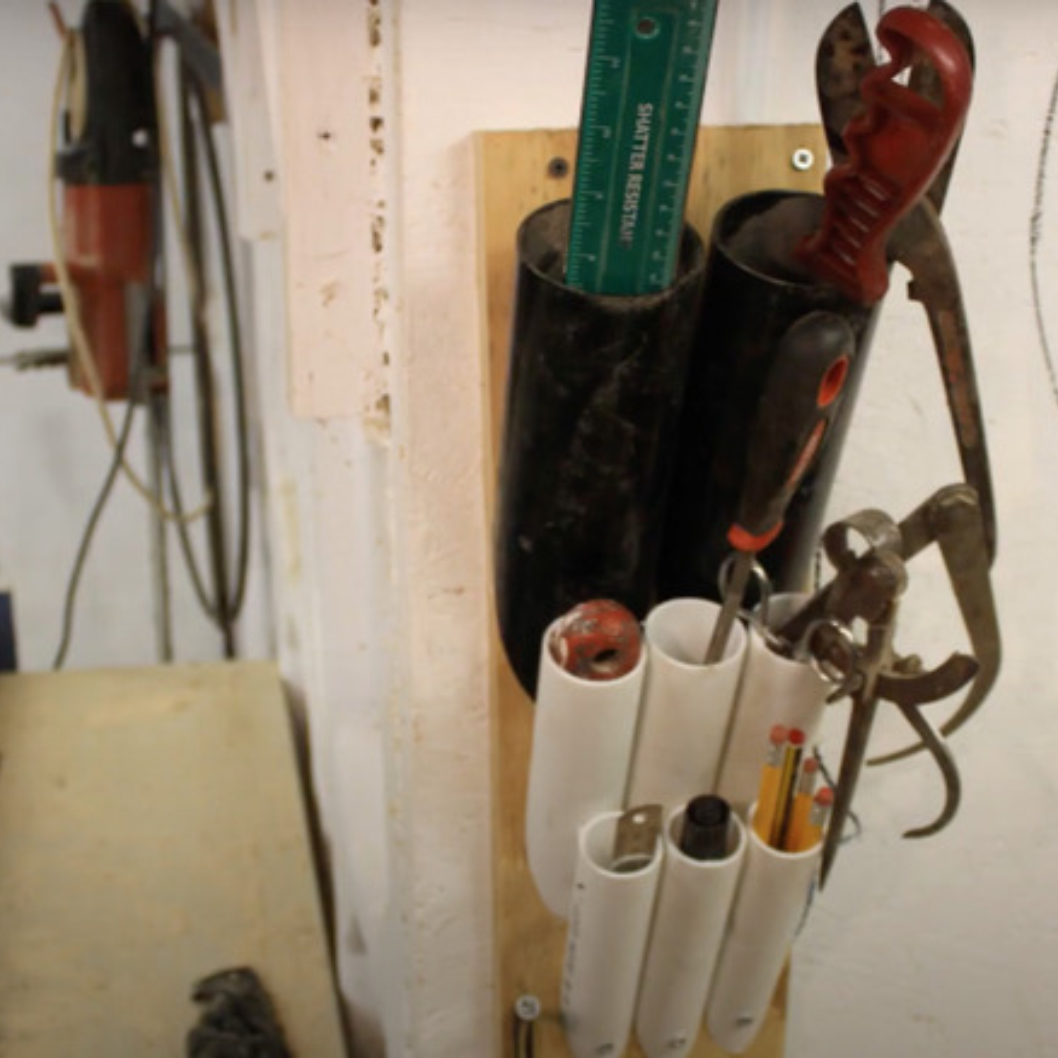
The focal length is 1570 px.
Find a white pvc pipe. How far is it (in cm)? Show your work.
Pixel: (576, 766)
Edge pixels: (547, 909), (566, 619)
Size in the image = sqrt((566 - 547)^2 + (909 - 619)^2) = 291 px
Real size: about 13.1 cm
Distance = focal length * real size / size in the image = 1570 * 13.1 / 291 = 70.7 cm
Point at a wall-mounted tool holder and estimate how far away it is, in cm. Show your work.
Pixel: (583, 438)
Edge pixels: (530, 689), (568, 206)
Size in the image = sqrt((568 - 530)^2 + (689 - 206)^2) = 484 px
Real size: about 20.9 cm
Distance = focal length * real size / size in the image = 1570 * 20.9 / 484 = 67.8 cm
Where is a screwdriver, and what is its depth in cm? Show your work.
Pixel: (783, 445)
Edge pixels: (708, 663), (829, 312)
Size in the image = sqrt((829 - 708)^2 + (663 - 312)^2) = 371 px
Real size: about 14.9 cm
Distance = focal length * real size / size in the image = 1570 * 14.9 / 371 = 63.1 cm
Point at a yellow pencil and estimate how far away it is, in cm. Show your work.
Pixel: (771, 786)
Edge pixels: (764, 839), (781, 725)
Size in the image = sqrt((781 - 764)^2 + (839 - 725)^2) = 115 px
Real size: about 5.3 cm
Distance = focal length * real size / size in the image = 1570 * 5.3 / 115 = 72.4 cm
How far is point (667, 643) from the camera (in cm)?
71.2
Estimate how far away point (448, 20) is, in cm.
69.0
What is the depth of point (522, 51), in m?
0.706
